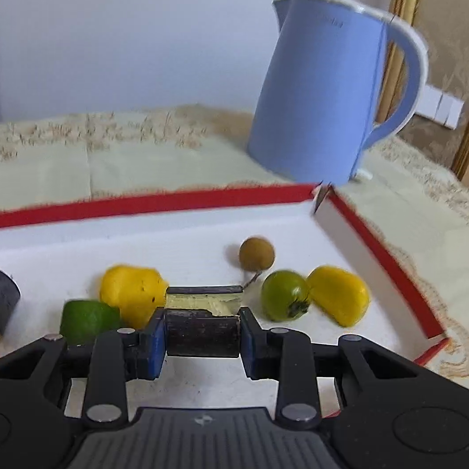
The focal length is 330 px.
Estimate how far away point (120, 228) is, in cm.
25.9
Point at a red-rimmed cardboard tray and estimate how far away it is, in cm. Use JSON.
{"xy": [58, 251], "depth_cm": 24.0}
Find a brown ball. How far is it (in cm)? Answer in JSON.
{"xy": [255, 251], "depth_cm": 24.1}
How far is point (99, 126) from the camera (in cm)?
44.2
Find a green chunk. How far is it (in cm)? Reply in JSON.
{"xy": [85, 317], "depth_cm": 15.6}
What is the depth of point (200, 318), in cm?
13.9
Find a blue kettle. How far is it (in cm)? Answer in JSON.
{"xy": [312, 125], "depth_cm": 35.5}
